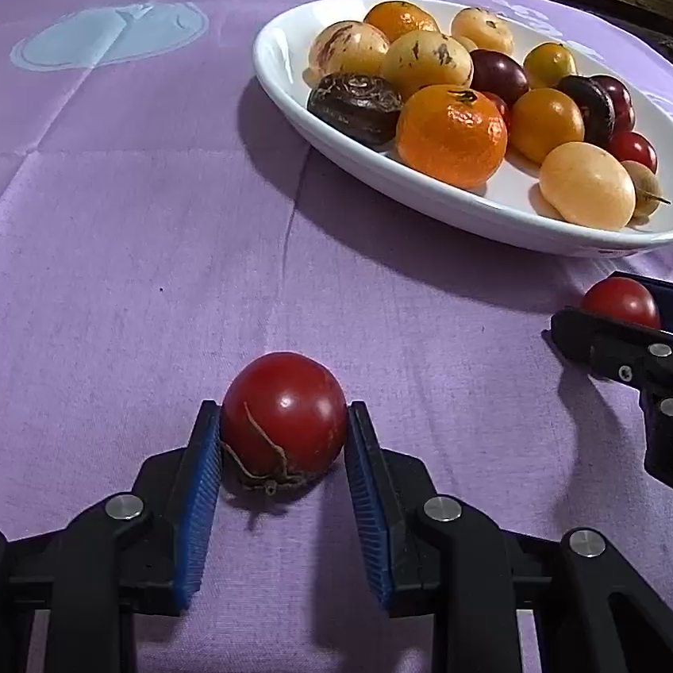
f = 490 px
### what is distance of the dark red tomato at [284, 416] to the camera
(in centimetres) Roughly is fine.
11 cm, roughly.

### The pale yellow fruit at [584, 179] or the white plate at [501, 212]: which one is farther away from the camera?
It's the pale yellow fruit.

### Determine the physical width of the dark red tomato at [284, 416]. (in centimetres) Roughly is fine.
Somewhere near 3 cm.

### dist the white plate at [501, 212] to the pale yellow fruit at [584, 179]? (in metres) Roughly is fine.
Roughly 0.06 m in a straight line.

